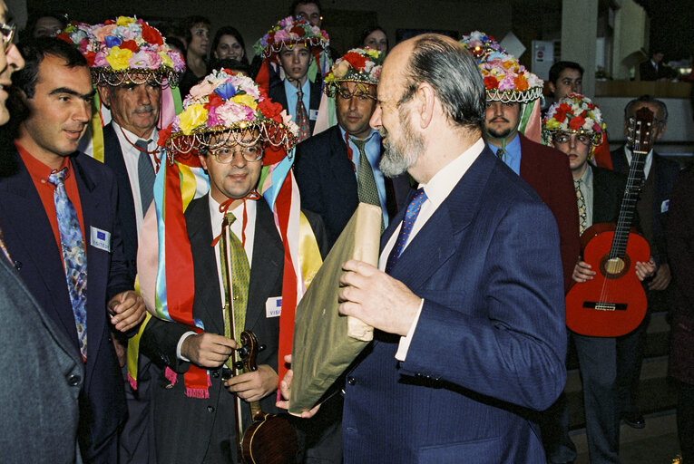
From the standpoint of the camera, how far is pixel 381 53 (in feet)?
15.5

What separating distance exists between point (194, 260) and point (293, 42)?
9.67 feet

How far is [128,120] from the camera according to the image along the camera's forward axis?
3.44 meters

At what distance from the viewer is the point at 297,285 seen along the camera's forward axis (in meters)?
2.46

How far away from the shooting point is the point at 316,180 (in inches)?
149

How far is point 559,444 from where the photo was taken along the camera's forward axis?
3652 millimetres

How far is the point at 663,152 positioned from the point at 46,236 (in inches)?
351

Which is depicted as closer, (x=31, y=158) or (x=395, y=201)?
(x=31, y=158)

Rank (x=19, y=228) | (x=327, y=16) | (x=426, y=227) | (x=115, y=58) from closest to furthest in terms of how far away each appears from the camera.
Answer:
(x=426, y=227)
(x=19, y=228)
(x=115, y=58)
(x=327, y=16)

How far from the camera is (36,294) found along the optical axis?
2119 mm

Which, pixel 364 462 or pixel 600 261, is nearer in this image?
pixel 364 462

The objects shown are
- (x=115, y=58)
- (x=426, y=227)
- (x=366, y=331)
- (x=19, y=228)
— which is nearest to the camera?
(x=366, y=331)

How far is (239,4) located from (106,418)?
34.0 ft

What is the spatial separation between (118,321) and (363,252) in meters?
1.49

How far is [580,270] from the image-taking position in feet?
11.2

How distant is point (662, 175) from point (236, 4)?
918cm

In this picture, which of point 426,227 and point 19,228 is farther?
point 19,228

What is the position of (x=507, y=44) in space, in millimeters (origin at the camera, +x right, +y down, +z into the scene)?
(1784, -2081, 6387)

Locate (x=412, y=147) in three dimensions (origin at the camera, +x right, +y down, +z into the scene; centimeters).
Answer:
(19, -24, 163)

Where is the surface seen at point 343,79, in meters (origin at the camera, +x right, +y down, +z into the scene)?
(-0.03, -1.07, 4.02)

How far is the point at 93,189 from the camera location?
251cm

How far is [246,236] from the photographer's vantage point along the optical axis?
2.52 meters

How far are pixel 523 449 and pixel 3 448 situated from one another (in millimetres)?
1274
